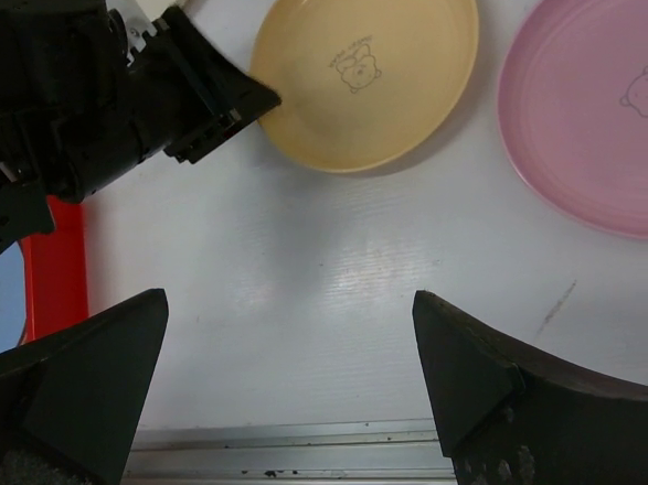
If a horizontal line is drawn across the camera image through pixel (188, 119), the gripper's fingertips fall below it.
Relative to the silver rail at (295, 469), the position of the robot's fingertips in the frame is higher.
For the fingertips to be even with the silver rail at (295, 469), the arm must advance 14 millimeters.
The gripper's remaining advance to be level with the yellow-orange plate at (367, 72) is 274 millimeters.
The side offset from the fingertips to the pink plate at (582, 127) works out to 199 millimeters right.
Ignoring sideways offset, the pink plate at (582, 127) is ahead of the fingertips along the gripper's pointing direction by 176 millimeters.
